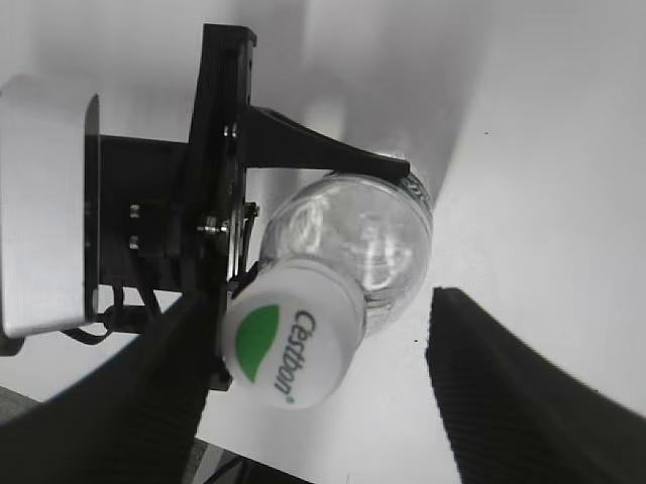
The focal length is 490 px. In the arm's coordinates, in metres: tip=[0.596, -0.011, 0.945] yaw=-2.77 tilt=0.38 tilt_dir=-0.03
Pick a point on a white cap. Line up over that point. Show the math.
White cap: pixel (293, 328)
Where the gripper would land: (320, 327)
Offset right in the image ≈ 0.002 m
Offset up in the image ≈ 0.010 m
Image right, in the arm's axes = (cos(yaw), sin(yaw)) = (cos(-2.77), sin(-2.77)) = (-0.932, -0.363)
Image up, in the arm's axes = (-sin(yaw), cos(yaw)) = (0.363, -0.932)
Move = offset right * image right + offset up * image up = 0.002 * (-0.932, -0.363) + 0.010 * (0.363, -0.932) = (0.002, -0.010) m
New position = tip + move = (0.596, -0.011) + (0.002, -0.010) = (0.598, -0.021) m
Length of the move = sqrt(0.002^2 + (-0.010)^2) = 0.010 m
Lined up already (within 0.02 m)? 0.010 < 0.02, so yes
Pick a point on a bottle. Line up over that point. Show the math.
Bottle: pixel (346, 244)
Where the gripper would land: (320, 327)
Offset right in the image ≈ -0.002 m
Offset up in the image ≈ 0.011 m
Image right, in the arm's axes = (cos(yaw), sin(yaw)) = (cos(-2.77), sin(-2.77)) = (-0.932, -0.363)
Image up, in the arm's axes = (-sin(yaw), cos(yaw)) = (0.363, -0.932)
Move = offset right * image right + offset up * image up = -0.002 * (-0.932, -0.363) + 0.011 * (0.363, -0.932) = (0.006, -0.010) m
New position = tip + move = (0.596, -0.011) + (0.006, -0.010) = (0.602, -0.021) m
Length of the move = sqrt(0.006^2 + (-0.010)^2) = 0.012 m
Lined up already (within 0.02 m)? 0.012 < 0.02, so yes
